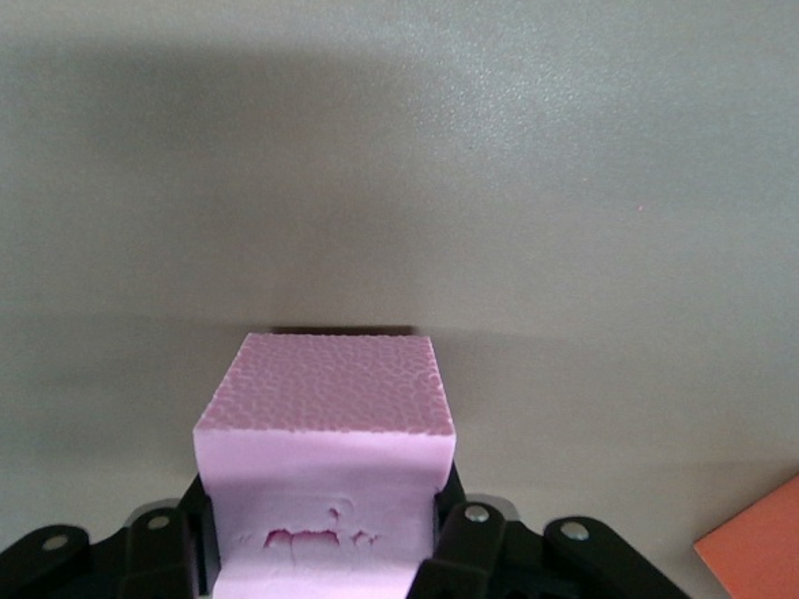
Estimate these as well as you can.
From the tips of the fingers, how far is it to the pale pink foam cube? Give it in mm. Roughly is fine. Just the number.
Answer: 52
